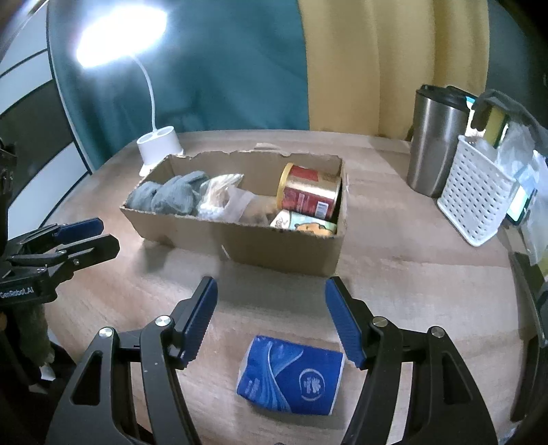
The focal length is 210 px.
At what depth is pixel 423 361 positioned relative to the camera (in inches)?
1.97

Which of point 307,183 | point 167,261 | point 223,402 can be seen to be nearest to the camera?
point 223,402

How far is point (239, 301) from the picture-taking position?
0.629 feet

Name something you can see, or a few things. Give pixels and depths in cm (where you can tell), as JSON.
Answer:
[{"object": "clear plastic bag", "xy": [226, 199]}, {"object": "steel tumbler", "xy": [435, 140], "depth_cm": 20.4}, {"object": "grey cloth", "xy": [171, 193], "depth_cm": 20.8}, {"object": "white perforated basket", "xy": [476, 195]}, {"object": "torn cardboard box", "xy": [284, 252], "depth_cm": 18.0}, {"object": "blue tissue pack", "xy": [291, 375], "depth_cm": 12.5}]

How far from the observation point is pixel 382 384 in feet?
0.135

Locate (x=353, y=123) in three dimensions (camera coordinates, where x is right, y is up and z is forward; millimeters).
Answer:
(183, 229, 413)

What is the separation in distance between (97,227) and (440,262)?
380mm

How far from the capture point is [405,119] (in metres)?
0.376

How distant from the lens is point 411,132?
1.290 ft

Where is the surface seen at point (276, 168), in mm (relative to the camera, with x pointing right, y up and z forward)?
(5, 70, 257)

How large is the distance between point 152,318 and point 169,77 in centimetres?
55.0

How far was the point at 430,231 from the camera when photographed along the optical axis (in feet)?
0.715

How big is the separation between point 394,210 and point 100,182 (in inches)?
25.71

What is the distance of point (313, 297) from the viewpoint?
0.187 meters

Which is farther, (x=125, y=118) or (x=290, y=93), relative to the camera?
(x=125, y=118)

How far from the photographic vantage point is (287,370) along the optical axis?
0.420ft

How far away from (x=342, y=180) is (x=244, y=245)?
12.1 cm

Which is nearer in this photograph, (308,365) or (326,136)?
(308,365)
